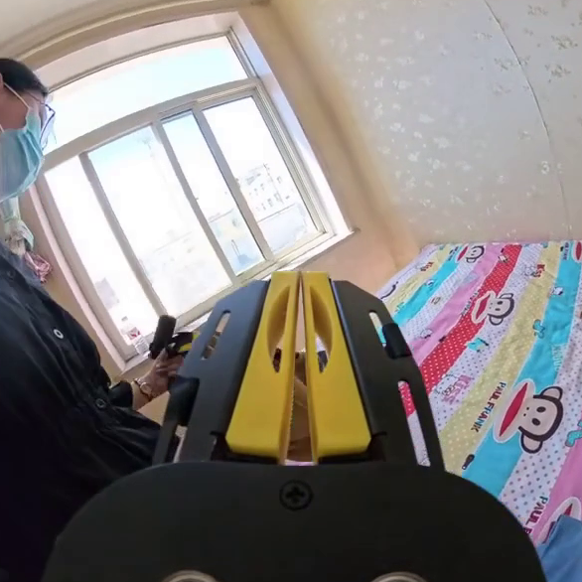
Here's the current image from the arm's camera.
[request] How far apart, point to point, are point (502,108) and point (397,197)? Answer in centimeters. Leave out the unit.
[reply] 96.2
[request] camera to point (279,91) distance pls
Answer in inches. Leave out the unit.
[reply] 68.5
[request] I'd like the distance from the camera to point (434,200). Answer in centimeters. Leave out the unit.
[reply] 156.7
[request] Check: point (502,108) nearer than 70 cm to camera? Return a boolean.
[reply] false
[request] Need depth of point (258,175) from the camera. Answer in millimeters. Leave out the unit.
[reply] 1972
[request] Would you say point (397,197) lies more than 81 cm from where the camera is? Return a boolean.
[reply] true
